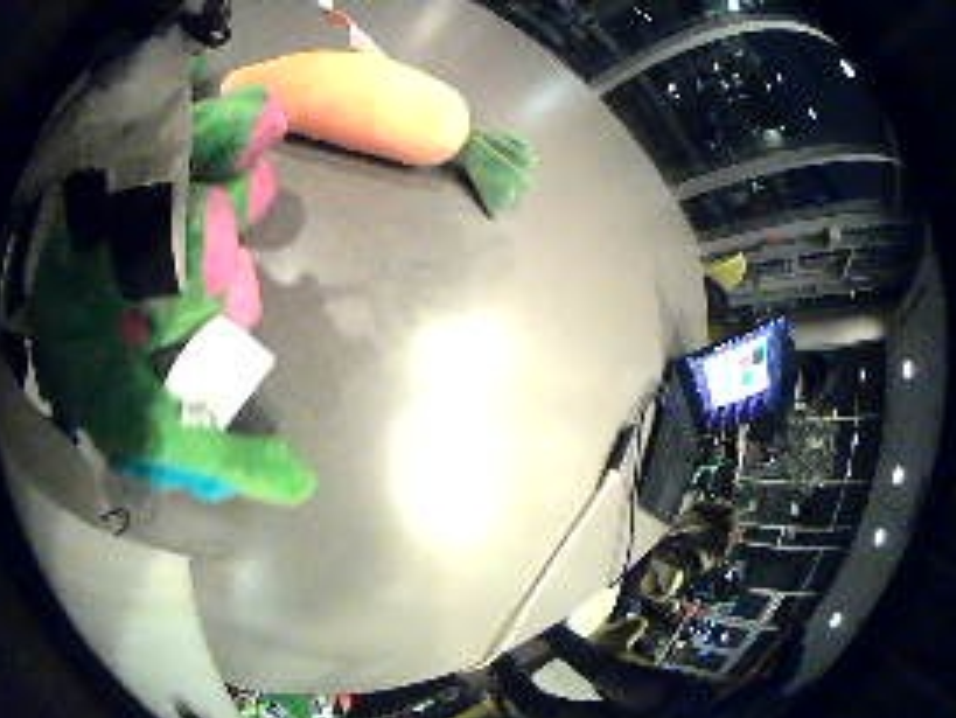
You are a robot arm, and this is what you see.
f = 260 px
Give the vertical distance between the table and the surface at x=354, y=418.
About 0 mm
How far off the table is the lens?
About 153 mm
